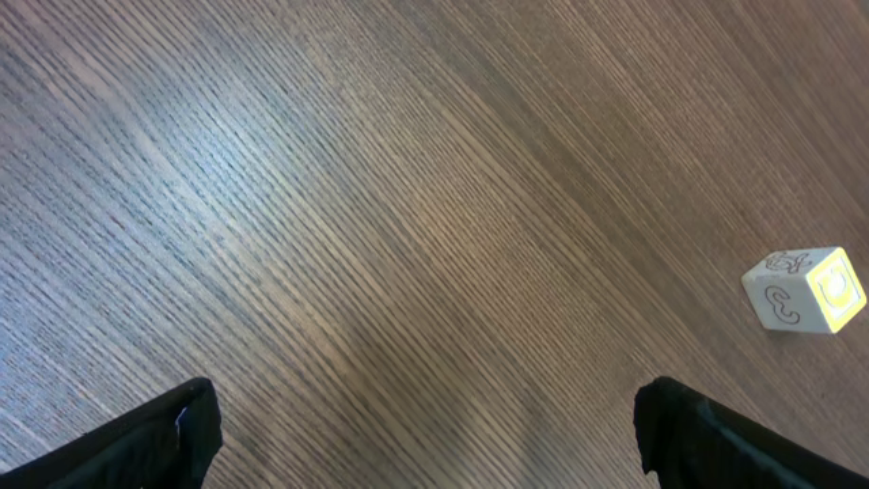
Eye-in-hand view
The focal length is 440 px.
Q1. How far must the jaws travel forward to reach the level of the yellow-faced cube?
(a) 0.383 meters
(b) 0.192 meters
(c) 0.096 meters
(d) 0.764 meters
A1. c

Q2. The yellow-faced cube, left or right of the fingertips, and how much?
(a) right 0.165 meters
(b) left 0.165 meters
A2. a

